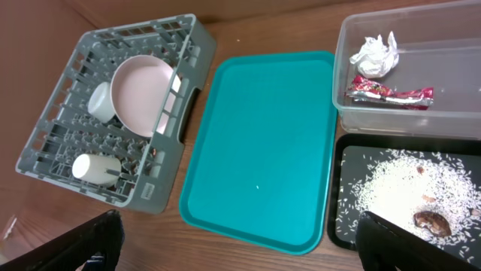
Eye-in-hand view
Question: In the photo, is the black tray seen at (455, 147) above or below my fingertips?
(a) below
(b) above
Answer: b

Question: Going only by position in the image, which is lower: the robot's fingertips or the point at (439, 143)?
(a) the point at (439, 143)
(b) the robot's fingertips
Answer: b

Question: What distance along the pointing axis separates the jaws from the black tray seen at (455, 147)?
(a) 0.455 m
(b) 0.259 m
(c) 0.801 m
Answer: b

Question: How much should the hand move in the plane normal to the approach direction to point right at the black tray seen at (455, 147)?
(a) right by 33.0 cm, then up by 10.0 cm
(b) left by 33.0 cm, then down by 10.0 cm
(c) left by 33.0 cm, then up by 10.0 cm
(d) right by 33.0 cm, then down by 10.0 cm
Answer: d

